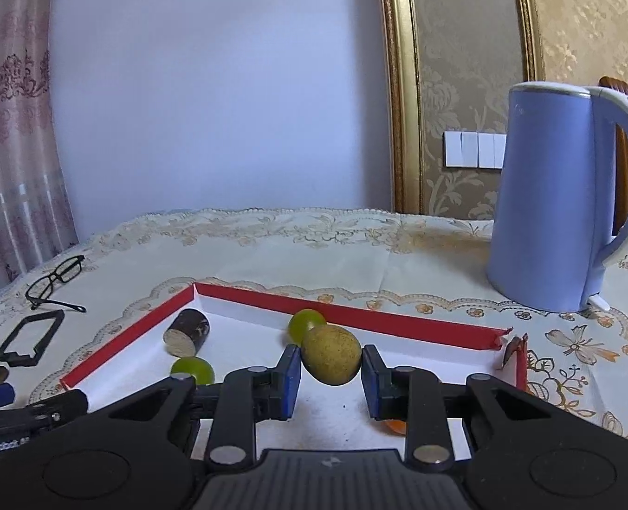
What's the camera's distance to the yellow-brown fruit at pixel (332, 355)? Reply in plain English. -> Depth: 125 mm.
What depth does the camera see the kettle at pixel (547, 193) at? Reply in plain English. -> Its depth is about 272 mm.
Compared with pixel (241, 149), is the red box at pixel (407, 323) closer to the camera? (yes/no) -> Yes
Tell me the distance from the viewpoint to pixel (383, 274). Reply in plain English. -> 410 mm, roughly.
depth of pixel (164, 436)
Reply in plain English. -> Its depth is about 58 mm.
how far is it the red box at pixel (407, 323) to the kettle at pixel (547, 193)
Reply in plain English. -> It's about 187 mm.
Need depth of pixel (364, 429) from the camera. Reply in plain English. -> Close to 207 mm.
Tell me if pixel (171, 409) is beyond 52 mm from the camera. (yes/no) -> Yes
